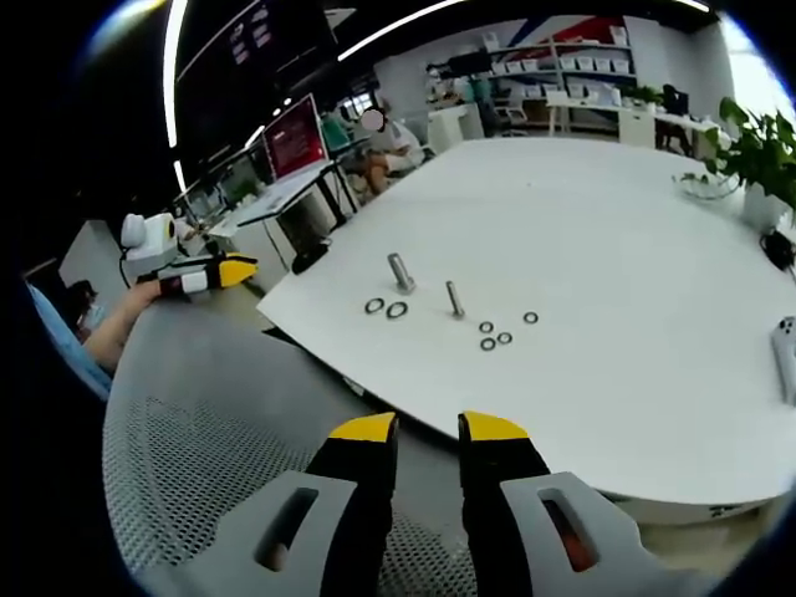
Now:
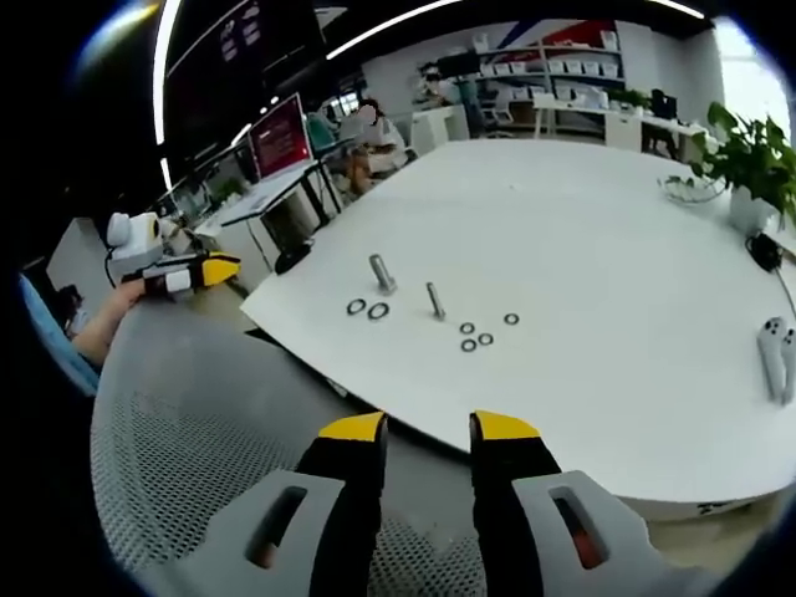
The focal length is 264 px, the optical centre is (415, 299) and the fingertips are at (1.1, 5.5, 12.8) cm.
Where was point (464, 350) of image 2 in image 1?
[482, 349]
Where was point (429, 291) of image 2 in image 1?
[449, 290]
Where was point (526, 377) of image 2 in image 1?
[544, 376]
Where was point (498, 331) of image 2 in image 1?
[516, 330]
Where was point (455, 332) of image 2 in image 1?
[474, 331]
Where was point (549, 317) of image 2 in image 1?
[566, 315]
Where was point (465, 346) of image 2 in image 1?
[484, 345]
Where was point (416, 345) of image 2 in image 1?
[434, 343]
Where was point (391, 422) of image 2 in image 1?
[406, 422]
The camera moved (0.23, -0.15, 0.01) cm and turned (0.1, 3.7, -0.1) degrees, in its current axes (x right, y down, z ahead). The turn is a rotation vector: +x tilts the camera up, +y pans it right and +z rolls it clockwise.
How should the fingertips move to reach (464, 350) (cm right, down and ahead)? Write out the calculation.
Match in image 1: (482, 349)
Lens distortion: small
Corrected for the turn = (482, 349) rotated by (-0.1, -3.7, 0.1) degrees = (464, 349)
Shift in y = 349 - 350 = -1 px, too small to triangulate
Depth by eye: about 31.6 cm
Right of the camera = (x - centre x) * depth / focal length = (464 - 415) * 31.6 / 264 = 5.9 cm
Down from the camera = (y - centre y) * depth / focal length = (350 - 299) * 31.6 / 264 = 6.1 cm
From the fingertips = (right, down, depth) - fingertips = (5.9, 6.1, 31.6) - (1.1, 5.5, 12.8) = (4.8, 0.6, 18.8) cm
Between the fingers? no
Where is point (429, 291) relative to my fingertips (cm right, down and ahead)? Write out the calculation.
Match in image 1: (449, 290)
Lens distortion: small
Corrected for the turn = (449, 290) rotated by (-0.1, -3.7, 0.1) degrees = (432, 291)
Shift in x = 432 - 429 = 3 px, too small to triangulate
Depth by eye: about 33.7 cm
Right of the camera = (x - centre x) * depth / focal length = (429 - 415) * 33.7 / 264 = 1.8 cm
Down from the camera = (y - centre y) * depth / focal length = (291 - 299) * 33.7 / 264 = -1.0 cm
From the fingertips = (right, down, depth) - fingertips = (1.8, -1.0, 33.7) - (1.1, 5.5, 12.8) = (0.7, -6.5, 20.9) cm
Between the fingers? no
